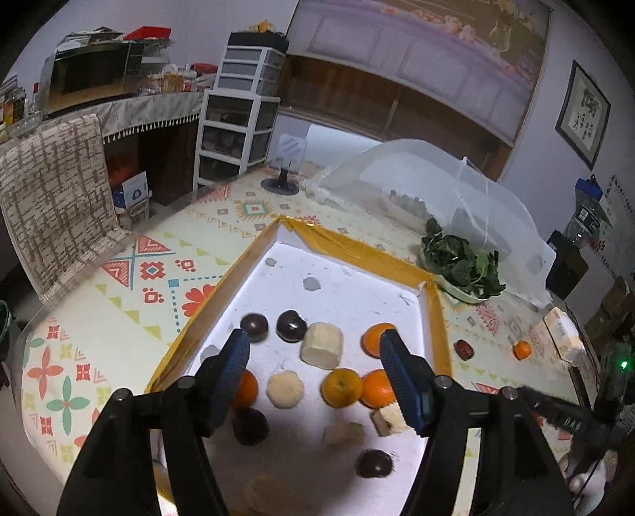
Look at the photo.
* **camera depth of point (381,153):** 47.8 centimeters
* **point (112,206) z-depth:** 59.9 centimeters
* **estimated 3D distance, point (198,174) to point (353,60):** 120.1 centimeters
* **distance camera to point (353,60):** 99.3 centimeters
